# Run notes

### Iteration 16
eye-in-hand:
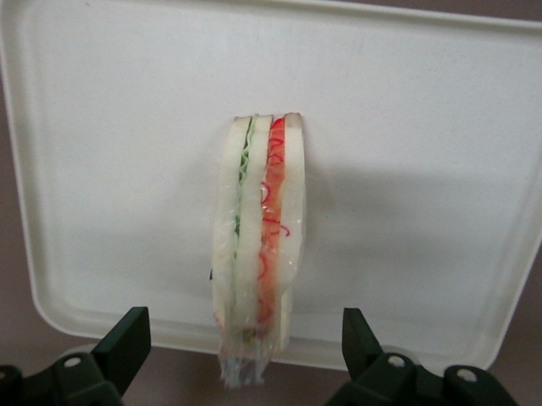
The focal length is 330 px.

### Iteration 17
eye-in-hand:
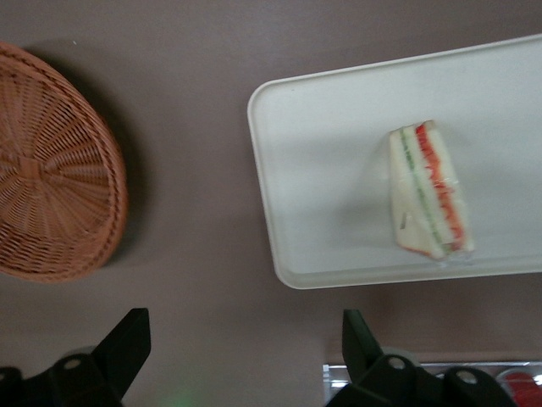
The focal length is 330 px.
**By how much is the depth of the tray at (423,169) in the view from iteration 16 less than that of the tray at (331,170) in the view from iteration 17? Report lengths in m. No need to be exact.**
0.16

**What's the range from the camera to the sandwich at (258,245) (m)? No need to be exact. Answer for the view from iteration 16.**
0.17

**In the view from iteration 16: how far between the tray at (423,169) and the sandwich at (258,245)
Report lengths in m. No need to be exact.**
0.14

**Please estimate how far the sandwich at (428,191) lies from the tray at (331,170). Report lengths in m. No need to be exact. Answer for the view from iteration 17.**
0.11

